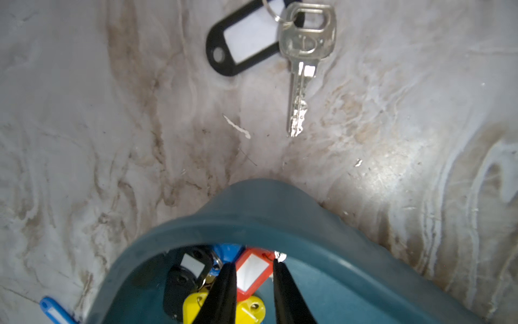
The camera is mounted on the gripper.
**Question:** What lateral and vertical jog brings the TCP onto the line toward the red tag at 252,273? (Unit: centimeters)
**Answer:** Roughly 0.3 cm left and 2.1 cm down.

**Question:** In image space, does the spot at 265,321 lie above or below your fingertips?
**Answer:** The spot at 265,321 appears below the fingertips in the shot.

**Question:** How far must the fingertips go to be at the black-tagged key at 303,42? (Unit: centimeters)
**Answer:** About 10.7 cm straight-line.

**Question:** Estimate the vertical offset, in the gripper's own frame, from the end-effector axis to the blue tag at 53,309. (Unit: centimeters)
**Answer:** 10.7 cm down in the tool frame.

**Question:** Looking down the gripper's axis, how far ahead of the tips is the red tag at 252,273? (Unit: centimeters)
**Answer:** That'd be 1.4 cm.

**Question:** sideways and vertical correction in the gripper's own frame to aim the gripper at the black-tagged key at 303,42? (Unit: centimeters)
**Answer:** You'd move 2.1 cm right and 9.9 cm up.

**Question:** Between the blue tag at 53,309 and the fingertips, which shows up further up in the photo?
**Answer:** In the photo, the fingertips appear further up.

